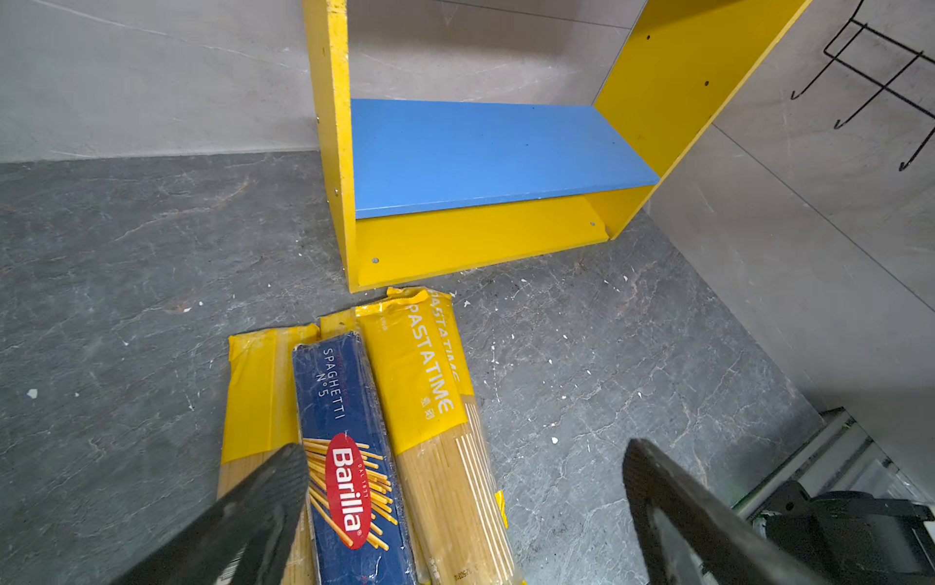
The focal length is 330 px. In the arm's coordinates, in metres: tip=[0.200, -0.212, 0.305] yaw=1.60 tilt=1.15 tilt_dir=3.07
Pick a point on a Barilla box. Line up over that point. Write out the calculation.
Barilla box: pixel (358, 515)
Going straight down, the gripper lands at: (398, 528)
Gap right in the picture ≈ -0.034 m
Gap up in the picture ≈ 0.008 m
Picture right, in the arm's axes = (cos(yaw), sin(yaw)) = (cos(1.60), sin(1.60)) = (-0.029, 1.000)
Picture up, in the arm's axes = (-sin(yaw), cos(yaw)) = (-1.000, -0.029)
Move = gap right * picture right + gap up * picture up = -0.034 * (-0.029, 1.000) + 0.008 * (-1.000, -0.029) = (-0.007, -0.034) m
New position = tip + move = (0.200, -0.212) + (-0.007, -0.034) = (0.193, -0.246) m
Length of the move = sqrt((-0.007)^2 + (-0.034)^2) = 0.035 m
Lined up before moving (within 0.02 m)? 0.035 >= 0.02, so no
